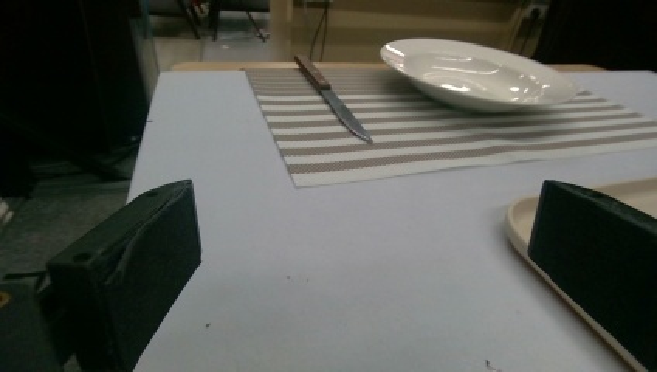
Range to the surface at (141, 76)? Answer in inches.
50.0

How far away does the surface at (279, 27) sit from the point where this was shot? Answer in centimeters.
156.2

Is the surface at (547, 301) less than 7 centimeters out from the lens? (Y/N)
N

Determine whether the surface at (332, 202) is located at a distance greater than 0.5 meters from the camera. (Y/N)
N

